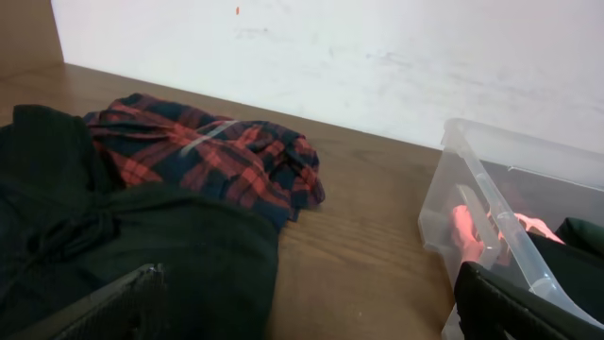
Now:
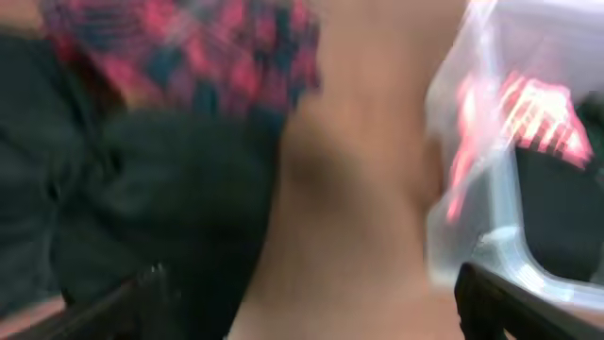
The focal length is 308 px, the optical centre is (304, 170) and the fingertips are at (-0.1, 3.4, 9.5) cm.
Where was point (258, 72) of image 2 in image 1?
[266, 177]
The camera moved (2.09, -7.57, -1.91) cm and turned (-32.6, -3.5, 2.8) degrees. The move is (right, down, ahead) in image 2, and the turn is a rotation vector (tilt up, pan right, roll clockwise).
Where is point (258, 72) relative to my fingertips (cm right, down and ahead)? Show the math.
Match in image 1: (266, 177)
Lens distortion: small
Corrected for the turn = (266, 177) rotated by (32.6, 3.5, -2.8) degrees = (276, -15)
Parallax in y = -15 − 72 = -87 px
Pixels from centre = -15 − 170 = -185 px
Depth = (focal length × move down − pixels from centre × move ahead) ÷ parallax = (308 × (-7.57) − (-185) × (-1.91)) ÷ (-87) = (-2331.56 − 353.35) ÷ (-87) = -2684.91 ÷ (-87) = 30.9 cm
Right of the camera = (x − centre x) × depth ÷ focal length = (258 − 304) × 30.9 ÷ 308 = -4.6 cm
Down from the camera = (y − centre y) × depth ÷ focal length = (72 − 170) × 30.9 ÷ 308 = -9.8 cm
From the fingertips = (right, down, depth) − fingertips = (-4.6, -9.8, 30.9) − (-0.1, 3.4, 9.5) = (-4.5, -13.2, 21.4) cm
Would closing now pinch that exact spot? no
